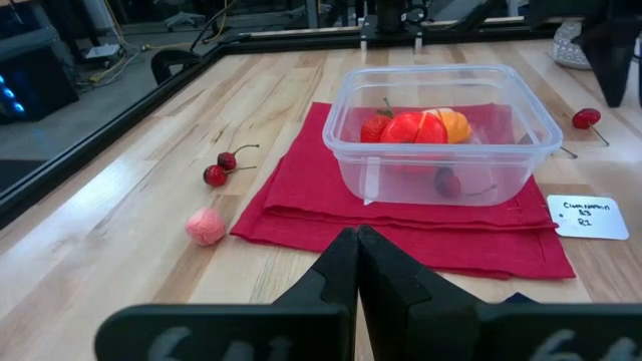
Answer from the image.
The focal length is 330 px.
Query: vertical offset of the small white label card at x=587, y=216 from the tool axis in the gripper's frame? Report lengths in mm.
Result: 57 down
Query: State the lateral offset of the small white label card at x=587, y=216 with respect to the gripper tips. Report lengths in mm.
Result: 200 to the right
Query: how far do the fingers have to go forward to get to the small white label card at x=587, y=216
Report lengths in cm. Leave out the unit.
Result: 13.8
